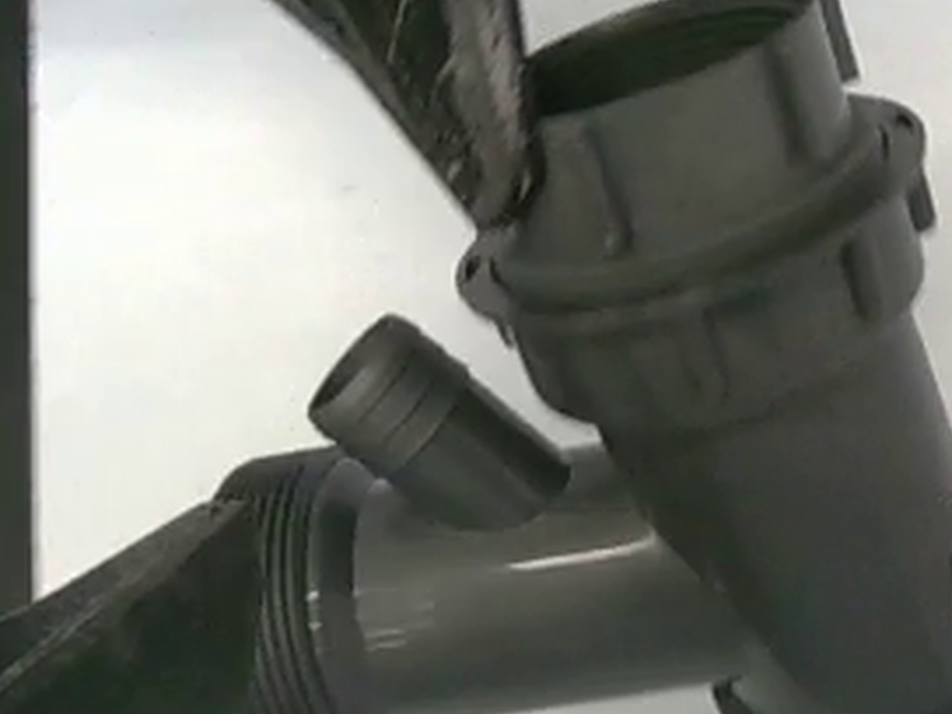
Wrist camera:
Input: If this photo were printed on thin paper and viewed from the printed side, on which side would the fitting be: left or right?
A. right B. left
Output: A. right
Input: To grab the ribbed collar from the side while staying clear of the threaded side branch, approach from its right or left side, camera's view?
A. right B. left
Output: A. right
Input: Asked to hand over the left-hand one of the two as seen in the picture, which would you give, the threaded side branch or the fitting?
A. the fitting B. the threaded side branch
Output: B. the threaded side branch
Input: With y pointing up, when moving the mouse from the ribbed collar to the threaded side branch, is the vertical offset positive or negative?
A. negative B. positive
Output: A. negative
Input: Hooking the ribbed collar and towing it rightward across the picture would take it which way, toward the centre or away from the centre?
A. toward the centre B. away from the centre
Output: B. away from the centre
